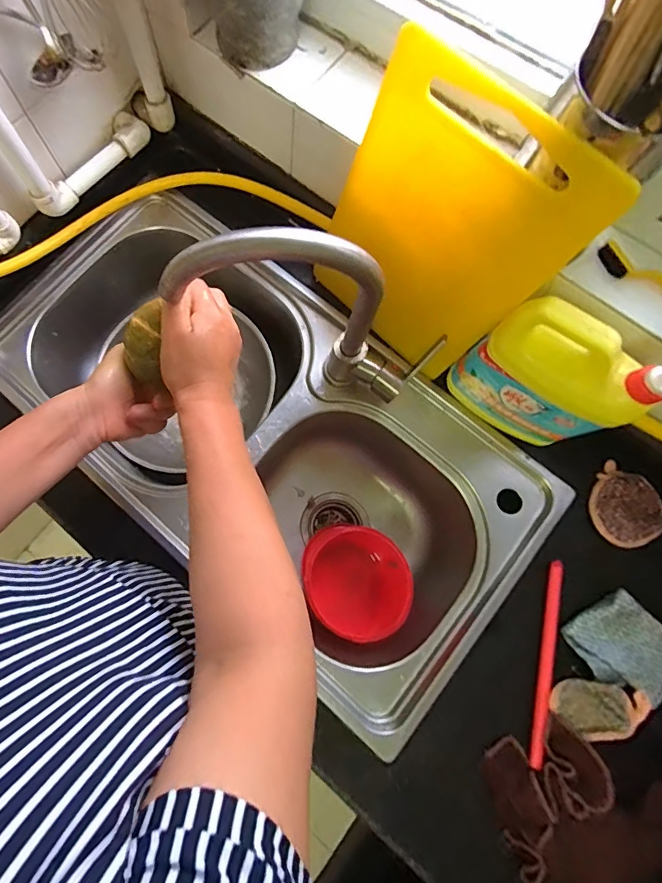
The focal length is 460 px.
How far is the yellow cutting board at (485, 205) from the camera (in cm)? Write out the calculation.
Edges: (398, 34), (632, 206)
Actual size ≈ 30.9 cm
Size in the image = √((632 - 398)² + (206 - 34)²) = 290 px
Distance from the camera = focal length · actual size / size in the image = 460 · 30.9 / 290 = 49.0 cm
